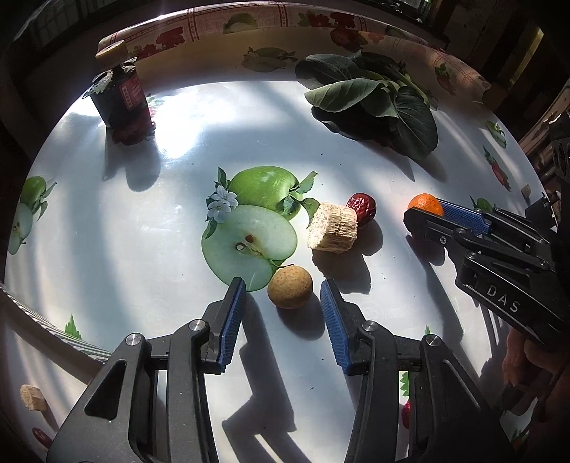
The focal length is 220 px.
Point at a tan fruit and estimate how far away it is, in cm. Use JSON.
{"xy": [289, 288], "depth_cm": 11.0}
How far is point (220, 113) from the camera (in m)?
0.183
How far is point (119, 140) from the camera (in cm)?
16.3
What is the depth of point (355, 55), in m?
0.186
